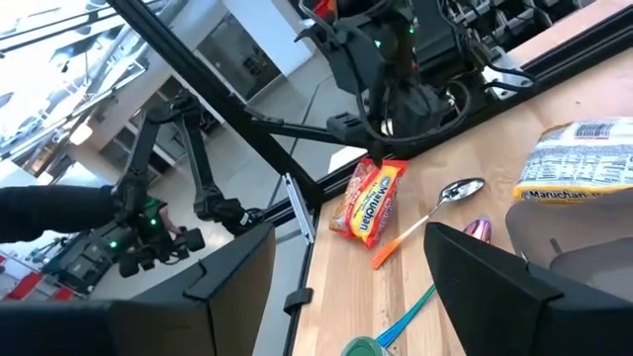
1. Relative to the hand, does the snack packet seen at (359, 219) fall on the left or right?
right
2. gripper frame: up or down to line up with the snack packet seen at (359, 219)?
down
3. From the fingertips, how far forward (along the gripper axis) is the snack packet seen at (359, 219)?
about 14.3 in
